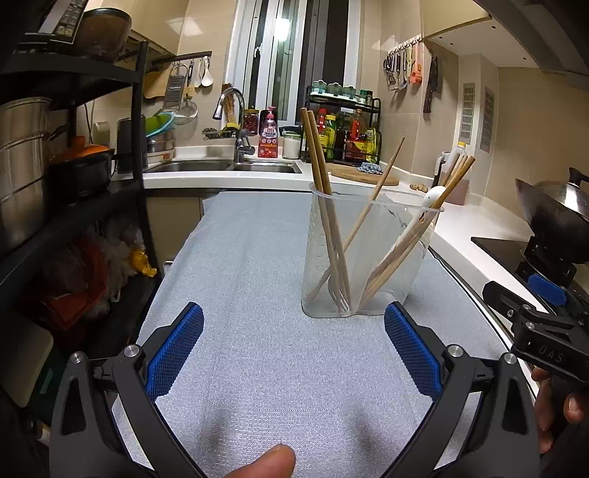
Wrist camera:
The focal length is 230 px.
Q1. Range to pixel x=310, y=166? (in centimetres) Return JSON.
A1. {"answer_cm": 100.8}

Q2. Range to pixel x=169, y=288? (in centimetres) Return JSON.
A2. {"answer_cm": 29.0}

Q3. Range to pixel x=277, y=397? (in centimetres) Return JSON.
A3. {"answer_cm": 16.9}

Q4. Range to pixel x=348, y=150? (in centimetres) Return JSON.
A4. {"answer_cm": 108.9}

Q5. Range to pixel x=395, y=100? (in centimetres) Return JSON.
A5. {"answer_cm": 88.9}

